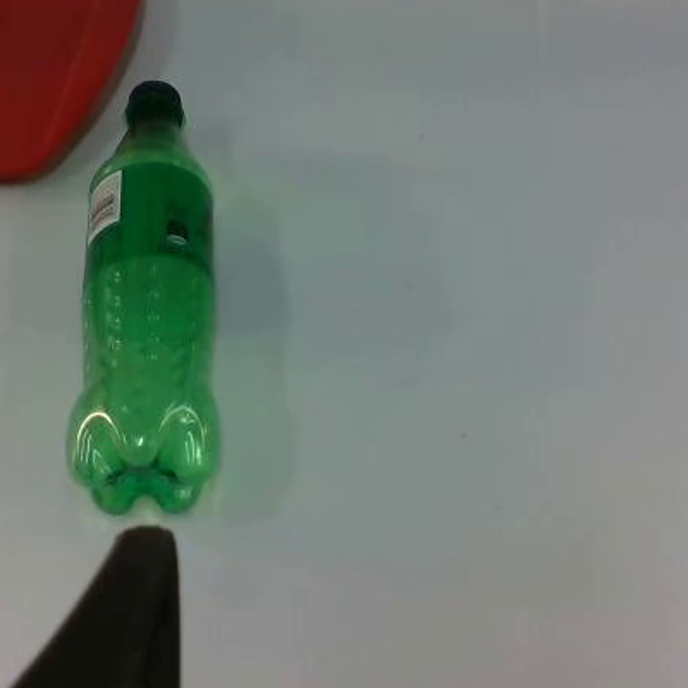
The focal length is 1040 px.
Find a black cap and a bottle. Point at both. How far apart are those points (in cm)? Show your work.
Black cap: at (153, 100), depth: about 54.6 cm
Bottle: at (143, 427), depth: about 40.7 cm
Offset across the image: about 15.5 cm
Depth offset = 54.6 - 40.7 = 13.9 cm
Straight-line distance = sqrt(offset across the image^2 + depth offset^2) = sqrt(15.5^2 + 13.9^2) = 20.8 cm
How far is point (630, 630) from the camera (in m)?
0.405
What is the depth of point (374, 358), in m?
0.490
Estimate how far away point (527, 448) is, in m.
0.457
